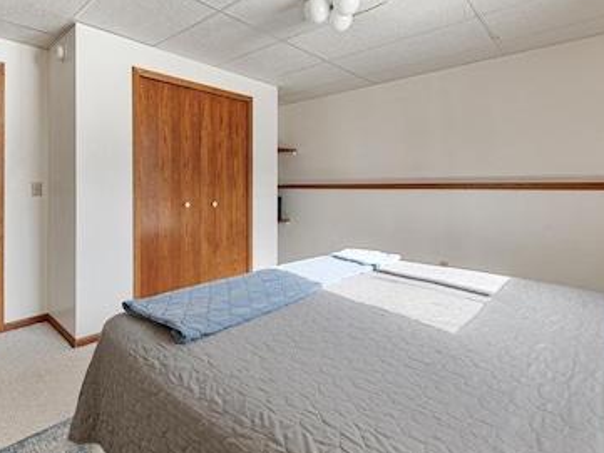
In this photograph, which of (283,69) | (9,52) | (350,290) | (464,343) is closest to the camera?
(464,343)

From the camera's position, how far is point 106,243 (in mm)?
2540

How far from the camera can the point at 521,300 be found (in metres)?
1.72

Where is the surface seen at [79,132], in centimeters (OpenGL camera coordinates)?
(-152, 65, -231)

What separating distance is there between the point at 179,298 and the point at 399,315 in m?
0.87

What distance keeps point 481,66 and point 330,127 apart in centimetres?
167

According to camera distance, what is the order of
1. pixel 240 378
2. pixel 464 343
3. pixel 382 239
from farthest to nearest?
pixel 382 239 > pixel 464 343 > pixel 240 378

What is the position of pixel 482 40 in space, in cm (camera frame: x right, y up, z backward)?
(135, 143, -273)

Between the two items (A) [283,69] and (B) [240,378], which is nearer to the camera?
(B) [240,378]

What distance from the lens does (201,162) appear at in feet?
10.6

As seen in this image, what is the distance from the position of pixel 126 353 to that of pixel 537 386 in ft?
3.89

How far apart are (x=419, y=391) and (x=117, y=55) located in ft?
8.99

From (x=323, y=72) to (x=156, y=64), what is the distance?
1561 millimetres

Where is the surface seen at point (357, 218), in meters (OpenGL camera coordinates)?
(0.58, 0.14, -4.13)

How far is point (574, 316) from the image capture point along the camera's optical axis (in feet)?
5.10

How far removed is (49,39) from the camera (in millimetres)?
2423

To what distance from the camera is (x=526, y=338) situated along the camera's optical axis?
134 cm

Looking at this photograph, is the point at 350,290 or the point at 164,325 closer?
the point at 164,325

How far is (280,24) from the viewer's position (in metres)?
2.33

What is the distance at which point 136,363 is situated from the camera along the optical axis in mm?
1163

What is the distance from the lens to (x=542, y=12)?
90.0 inches

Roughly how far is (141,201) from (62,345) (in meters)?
1.11

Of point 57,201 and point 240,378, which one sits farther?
point 57,201
